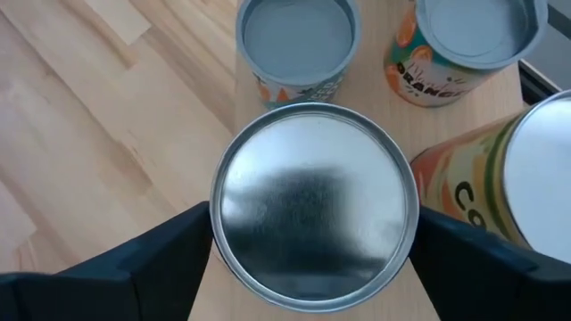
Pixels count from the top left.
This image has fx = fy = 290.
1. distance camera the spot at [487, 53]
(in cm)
Roughly 14.5 cm
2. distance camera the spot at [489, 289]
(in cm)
Roughly 6.9 cm
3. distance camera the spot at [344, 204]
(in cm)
Roughly 9.5 cm
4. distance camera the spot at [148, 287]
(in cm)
Roughly 6.4 cm
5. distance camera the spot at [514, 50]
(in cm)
Roughly 14.5 cm
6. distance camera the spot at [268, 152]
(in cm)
Roughly 10.0 cm
